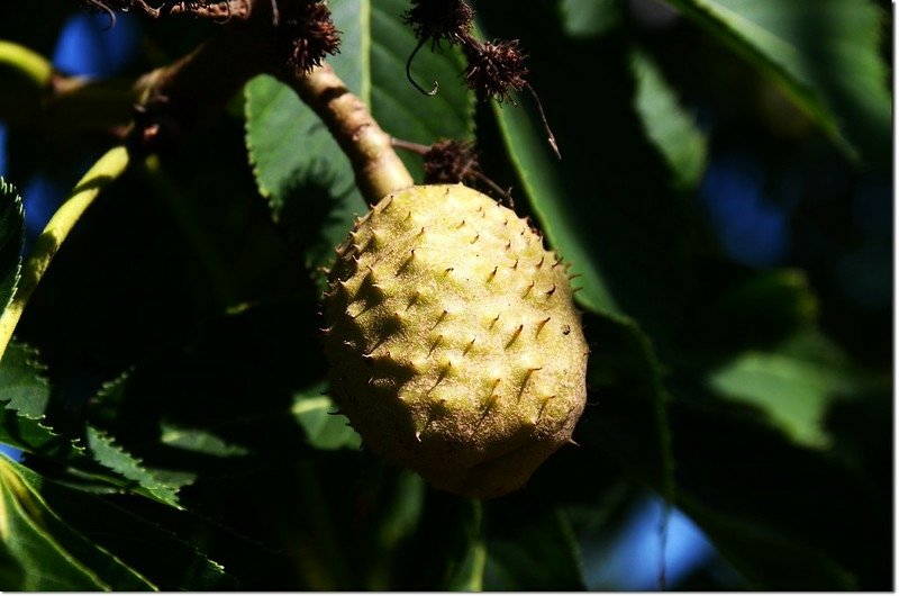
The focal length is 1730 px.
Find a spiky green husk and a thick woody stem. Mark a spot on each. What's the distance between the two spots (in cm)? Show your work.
Spiky green husk: at (455, 340), depth ≈ 28.4 cm
Thick woody stem: at (353, 132), depth ≈ 30.7 cm
Offset across the image ≈ 4.1 cm
Depth offset = 30.7 − 28.4 = 2.3 cm
Straight-line distance = √(offset across the image² + depth offset²) = √(4.1² + 2.3²) = 4.7 cm
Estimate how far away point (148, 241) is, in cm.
43.7
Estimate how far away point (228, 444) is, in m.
0.34
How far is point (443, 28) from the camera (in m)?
0.29
